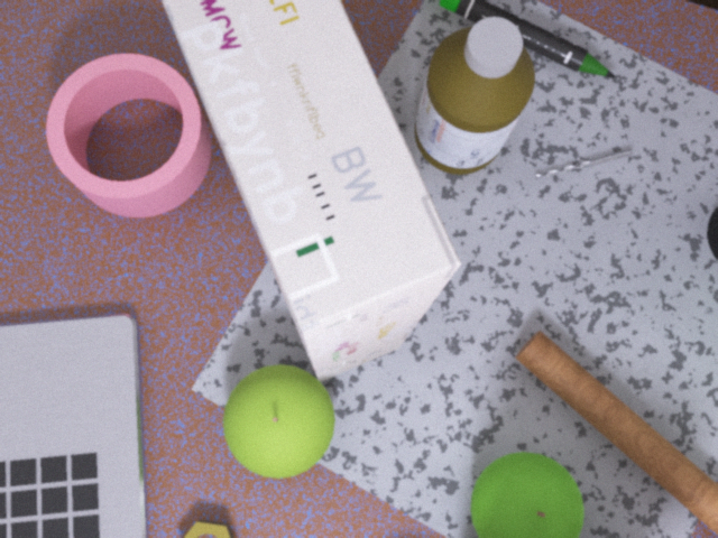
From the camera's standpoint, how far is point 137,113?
0.585 m

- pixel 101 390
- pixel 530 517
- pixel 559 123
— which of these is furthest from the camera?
pixel 559 123

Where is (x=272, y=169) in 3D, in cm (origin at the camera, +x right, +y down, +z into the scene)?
(-2.9, -3.3, 28.1)

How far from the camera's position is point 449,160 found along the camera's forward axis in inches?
21.96

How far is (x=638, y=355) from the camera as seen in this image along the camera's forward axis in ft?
1.840

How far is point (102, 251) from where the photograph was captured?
0.566 metres

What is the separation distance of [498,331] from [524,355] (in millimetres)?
31

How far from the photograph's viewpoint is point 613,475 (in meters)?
0.545

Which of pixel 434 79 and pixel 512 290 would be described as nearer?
pixel 434 79

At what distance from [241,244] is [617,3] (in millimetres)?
326

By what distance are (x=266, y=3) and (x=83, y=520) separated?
1.198 feet

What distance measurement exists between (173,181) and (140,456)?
0.580 feet

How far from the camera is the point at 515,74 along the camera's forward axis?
0.473 m

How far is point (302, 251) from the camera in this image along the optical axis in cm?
27.5

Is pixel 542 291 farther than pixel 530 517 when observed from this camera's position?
Yes

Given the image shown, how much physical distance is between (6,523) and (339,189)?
36.9 cm

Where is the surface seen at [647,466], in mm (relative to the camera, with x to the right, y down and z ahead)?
(183, 125, 527)

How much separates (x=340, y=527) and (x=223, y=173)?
0.822 ft

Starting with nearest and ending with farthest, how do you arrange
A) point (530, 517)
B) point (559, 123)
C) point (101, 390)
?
point (530, 517)
point (101, 390)
point (559, 123)

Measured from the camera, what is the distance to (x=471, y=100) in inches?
18.82

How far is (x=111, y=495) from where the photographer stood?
0.523 metres

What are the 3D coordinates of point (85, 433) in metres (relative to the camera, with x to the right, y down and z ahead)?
(-0.174, 0.105, 0.530)

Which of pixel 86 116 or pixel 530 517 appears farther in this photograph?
pixel 86 116
